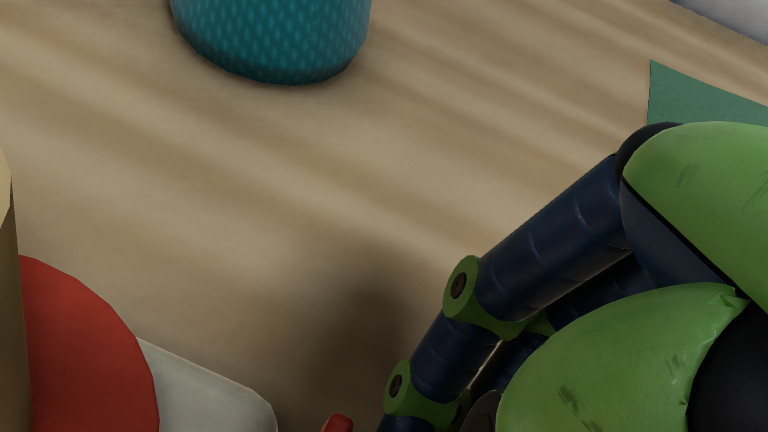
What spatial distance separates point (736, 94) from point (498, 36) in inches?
6.88

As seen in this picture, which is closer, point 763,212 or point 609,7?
point 763,212

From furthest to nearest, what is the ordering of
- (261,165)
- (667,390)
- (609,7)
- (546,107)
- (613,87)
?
(609,7), (613,87), (546,107), (261,165), (667,390)

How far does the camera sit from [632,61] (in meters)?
0.481

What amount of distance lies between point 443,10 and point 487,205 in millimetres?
159

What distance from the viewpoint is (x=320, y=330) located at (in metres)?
0.275

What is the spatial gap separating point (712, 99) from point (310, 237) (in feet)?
1.024

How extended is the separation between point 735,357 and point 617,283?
0.267ft

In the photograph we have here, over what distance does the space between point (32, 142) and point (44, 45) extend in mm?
61

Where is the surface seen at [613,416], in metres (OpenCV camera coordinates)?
(0.026, 0.023, 0.083)

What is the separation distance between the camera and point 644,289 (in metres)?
0.150

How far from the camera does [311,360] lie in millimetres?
265

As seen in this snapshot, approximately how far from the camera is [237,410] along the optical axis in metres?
0.181

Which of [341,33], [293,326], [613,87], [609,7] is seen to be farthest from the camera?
[609,7]

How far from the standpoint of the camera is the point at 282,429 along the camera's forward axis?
0.245 m

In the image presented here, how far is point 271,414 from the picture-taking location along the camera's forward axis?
18.8 centimetres

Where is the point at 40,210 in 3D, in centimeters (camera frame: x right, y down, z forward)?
(-12.7, -0.2, 27.2)

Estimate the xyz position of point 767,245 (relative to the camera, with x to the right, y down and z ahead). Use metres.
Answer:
(0.041, 0.003, 0.079)

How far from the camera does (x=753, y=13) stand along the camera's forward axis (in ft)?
1.812

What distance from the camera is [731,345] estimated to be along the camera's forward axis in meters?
0.076

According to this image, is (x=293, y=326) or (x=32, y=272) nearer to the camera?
(x=32, y=272)

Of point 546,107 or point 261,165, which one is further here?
point 546,107

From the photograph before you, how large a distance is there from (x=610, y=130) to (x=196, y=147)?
0.772ft
